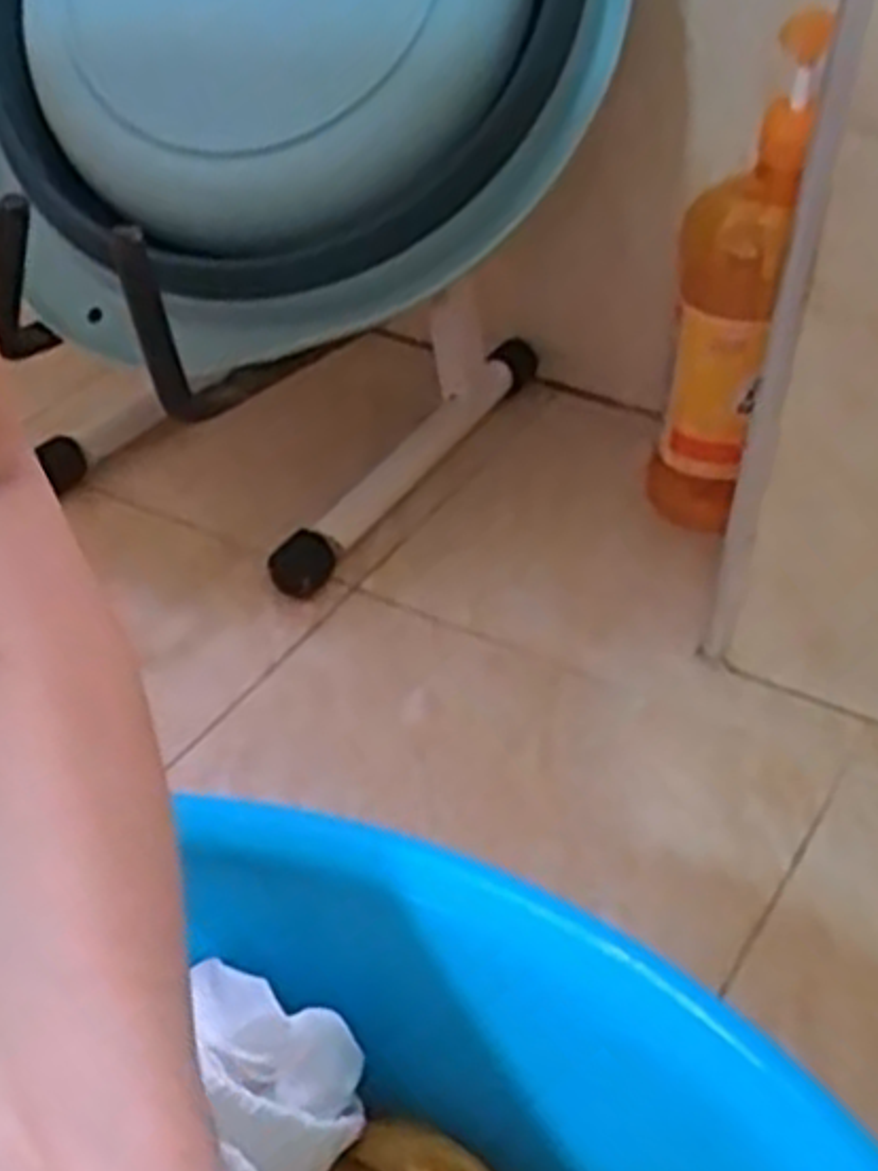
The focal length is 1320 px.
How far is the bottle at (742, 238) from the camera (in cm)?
74.4
